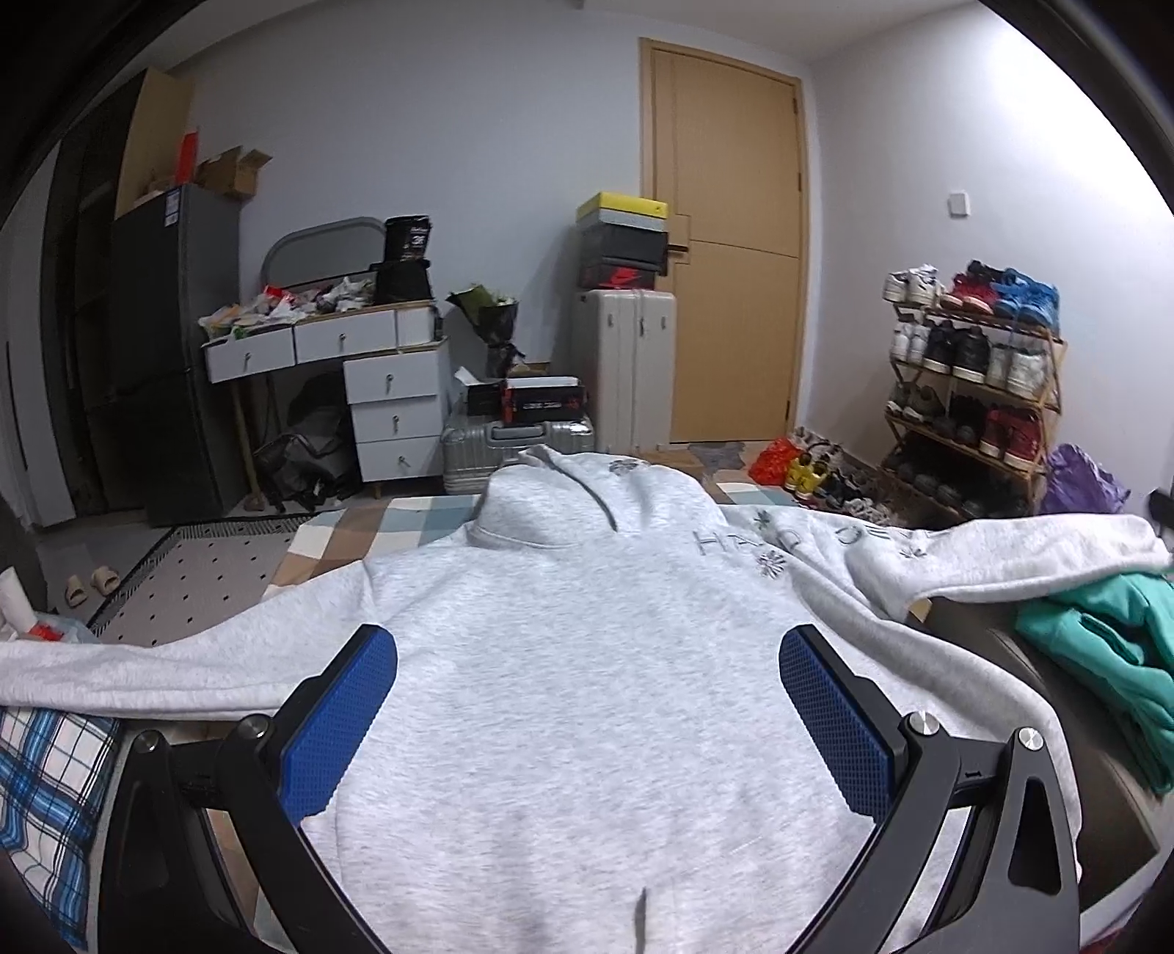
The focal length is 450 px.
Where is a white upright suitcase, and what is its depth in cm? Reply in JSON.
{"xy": [624, 366], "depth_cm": 146.0}
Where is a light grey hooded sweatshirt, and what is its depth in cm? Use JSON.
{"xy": [573, 696], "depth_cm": 32.0}
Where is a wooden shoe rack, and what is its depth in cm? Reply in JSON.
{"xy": [968, 396], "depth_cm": 105.5}
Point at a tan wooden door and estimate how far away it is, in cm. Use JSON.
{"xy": [726, 243], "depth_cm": 180.5}
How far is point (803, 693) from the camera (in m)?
0.093
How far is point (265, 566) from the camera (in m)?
1.116
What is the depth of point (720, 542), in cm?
48.9
